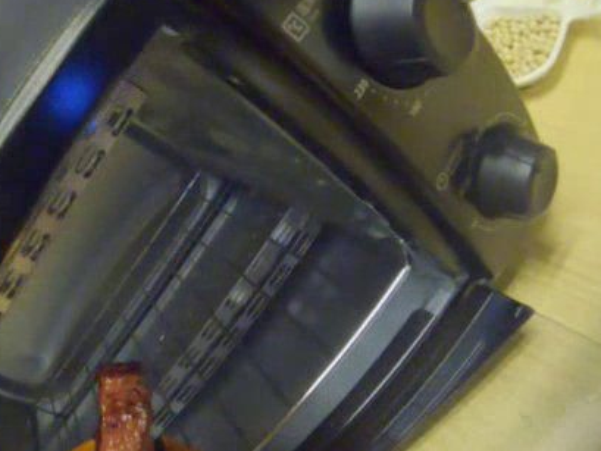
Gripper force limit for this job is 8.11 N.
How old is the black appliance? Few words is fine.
Can't tell from the photo.
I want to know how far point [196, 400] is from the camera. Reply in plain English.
Close to 22.3 cm.
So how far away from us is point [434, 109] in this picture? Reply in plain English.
That's 13.9 cm.
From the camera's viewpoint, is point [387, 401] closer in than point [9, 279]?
no
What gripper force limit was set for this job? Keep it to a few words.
8.11 N
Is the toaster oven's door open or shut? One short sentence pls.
The toaster oven's door is open.
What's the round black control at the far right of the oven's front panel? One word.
Knob
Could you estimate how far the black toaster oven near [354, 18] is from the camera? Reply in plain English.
11.3 cm from the camera.
